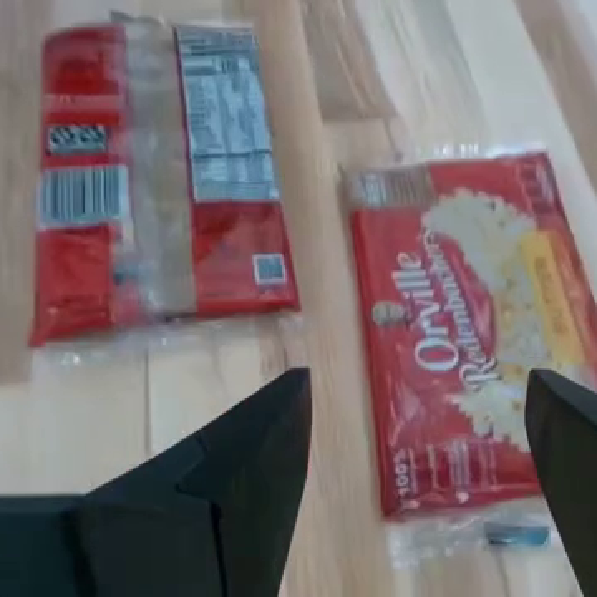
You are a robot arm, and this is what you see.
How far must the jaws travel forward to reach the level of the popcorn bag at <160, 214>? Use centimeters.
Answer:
about 13.9 centimeters
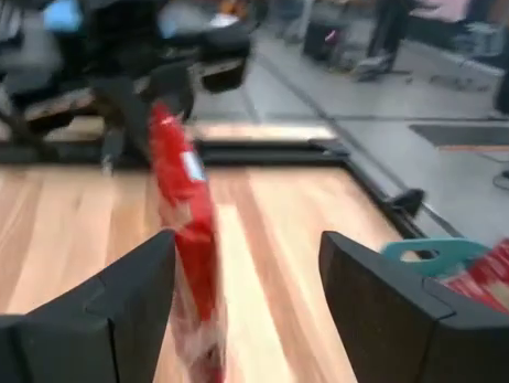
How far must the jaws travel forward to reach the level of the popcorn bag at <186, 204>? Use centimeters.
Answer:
about 2.8 centimeters
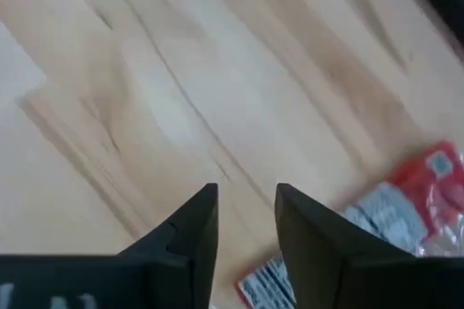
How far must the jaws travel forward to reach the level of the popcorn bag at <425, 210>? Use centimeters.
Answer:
about 5.0 centimeters
